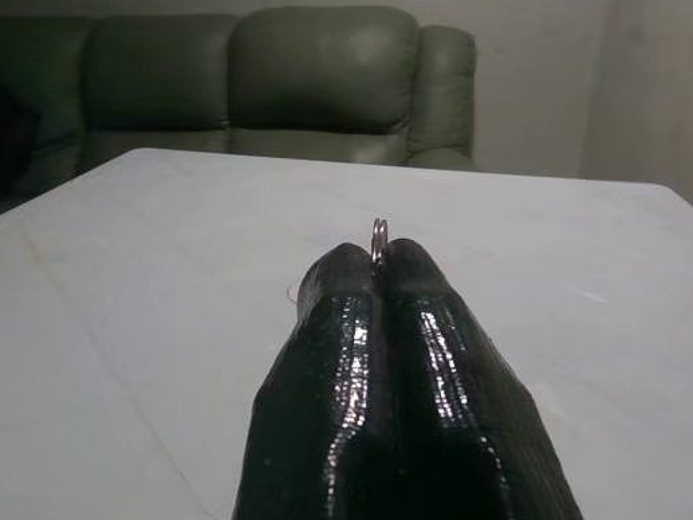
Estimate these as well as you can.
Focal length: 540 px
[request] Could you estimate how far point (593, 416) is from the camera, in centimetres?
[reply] 29.6
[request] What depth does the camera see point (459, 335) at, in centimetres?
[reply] 6.8
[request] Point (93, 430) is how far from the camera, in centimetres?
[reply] 28.3
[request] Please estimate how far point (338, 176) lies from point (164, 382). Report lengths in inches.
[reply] 22.2
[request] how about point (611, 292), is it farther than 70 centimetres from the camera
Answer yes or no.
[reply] no
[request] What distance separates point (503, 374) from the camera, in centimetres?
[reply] 6.7
